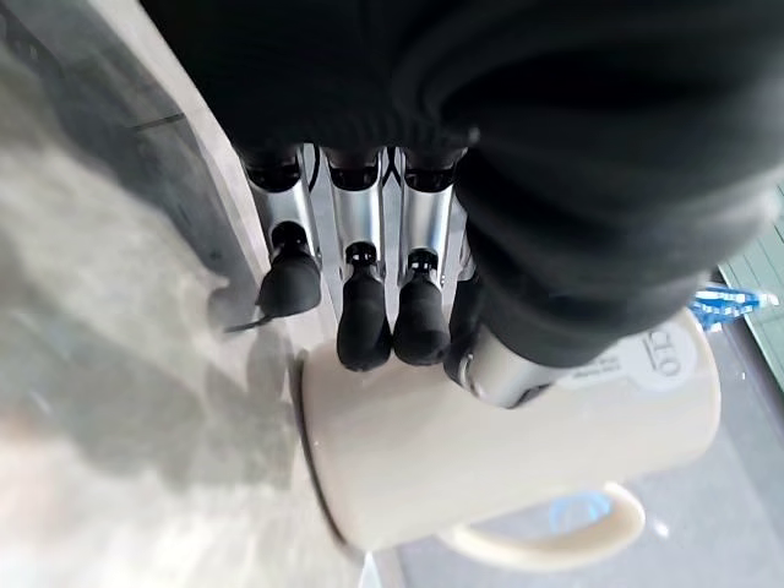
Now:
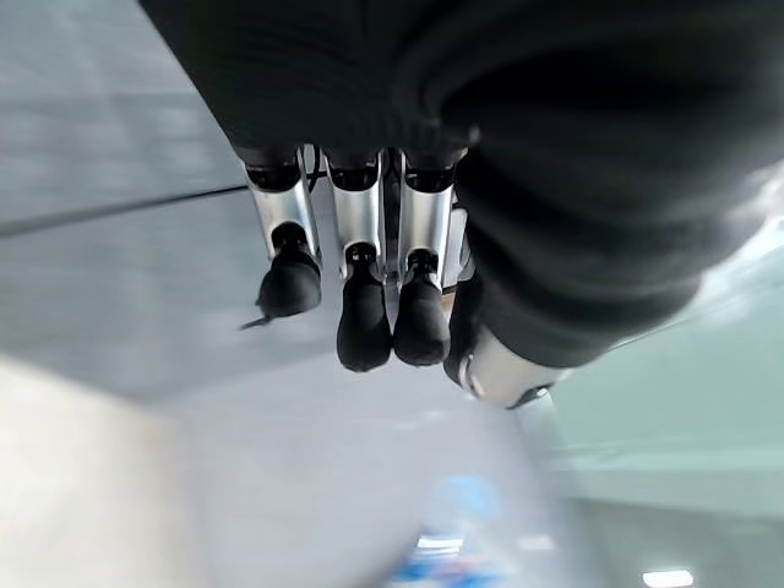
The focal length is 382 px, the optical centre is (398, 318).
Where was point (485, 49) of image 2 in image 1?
on the gripper
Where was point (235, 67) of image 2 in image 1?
on the gripper
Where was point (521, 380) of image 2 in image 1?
on the gripper
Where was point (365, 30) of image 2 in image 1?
on the gripper
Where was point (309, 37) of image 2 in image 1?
on the gripper
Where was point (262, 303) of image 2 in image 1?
on the gripper
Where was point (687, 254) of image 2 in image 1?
on the gripper
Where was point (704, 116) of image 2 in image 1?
on the gripper
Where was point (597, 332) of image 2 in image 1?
on the gripper
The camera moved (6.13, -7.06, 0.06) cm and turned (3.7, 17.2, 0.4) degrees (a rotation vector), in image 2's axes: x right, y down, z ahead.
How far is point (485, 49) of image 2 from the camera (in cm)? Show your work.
Same point in image 1: it moves with the camera, so can't triangulate
Estimated depth ≈ 4.7 cm
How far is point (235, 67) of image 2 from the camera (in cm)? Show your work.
Same point in image 1: it moves with the camera, so can't triangulate
Estimated depth ≈ 6.5 cm
